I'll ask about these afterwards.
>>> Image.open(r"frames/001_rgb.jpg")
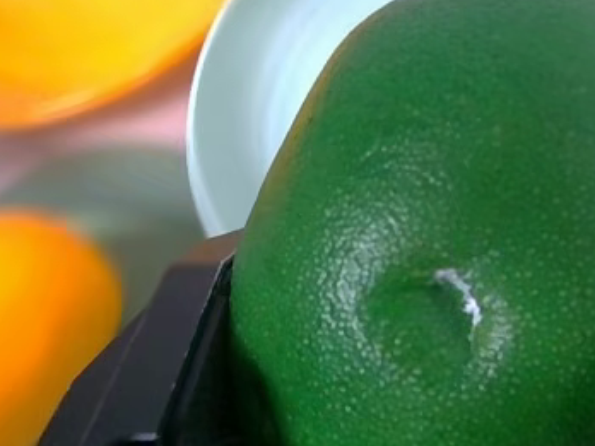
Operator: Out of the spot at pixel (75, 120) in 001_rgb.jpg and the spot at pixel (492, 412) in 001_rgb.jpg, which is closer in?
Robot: spot at pixel (492, 412) in 001_rgb.jpg
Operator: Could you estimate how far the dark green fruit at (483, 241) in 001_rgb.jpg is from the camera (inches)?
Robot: 2.4
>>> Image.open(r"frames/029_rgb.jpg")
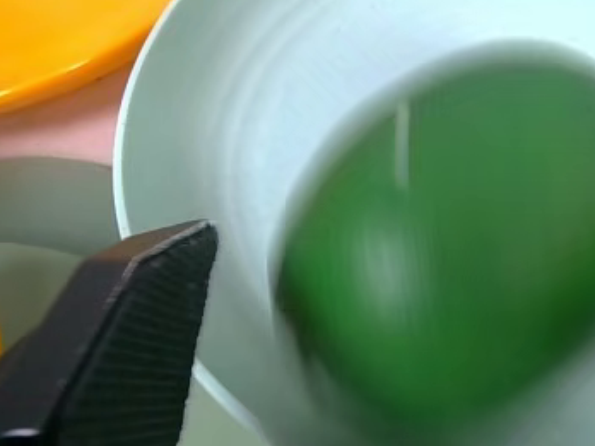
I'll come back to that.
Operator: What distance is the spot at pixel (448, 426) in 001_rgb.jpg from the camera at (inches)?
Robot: 2.4
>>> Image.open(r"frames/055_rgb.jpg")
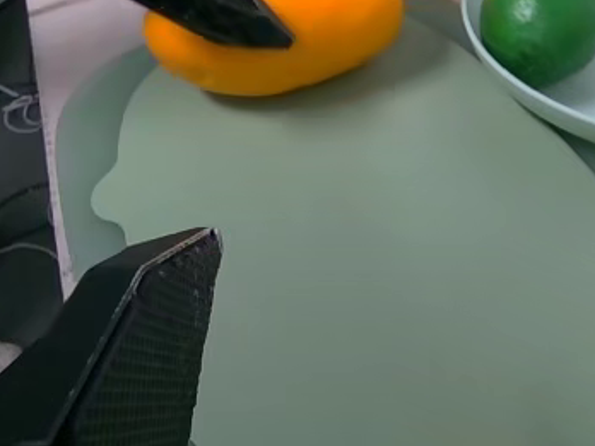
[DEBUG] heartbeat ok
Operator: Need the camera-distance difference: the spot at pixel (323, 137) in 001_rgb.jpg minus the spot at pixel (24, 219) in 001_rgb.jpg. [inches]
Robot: -4.5
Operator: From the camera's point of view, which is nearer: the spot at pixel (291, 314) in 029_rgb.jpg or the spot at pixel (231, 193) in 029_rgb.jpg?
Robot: spot at pixel (291, 314) in 029_rgb.jpg
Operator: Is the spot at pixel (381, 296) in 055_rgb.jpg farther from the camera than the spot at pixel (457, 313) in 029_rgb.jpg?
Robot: Yes
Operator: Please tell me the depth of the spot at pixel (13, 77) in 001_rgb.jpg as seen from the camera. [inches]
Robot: 10.5
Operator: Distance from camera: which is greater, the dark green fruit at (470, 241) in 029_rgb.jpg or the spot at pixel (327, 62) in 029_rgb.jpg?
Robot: spot at pixel (327, 62) in 029_rgb.jpg
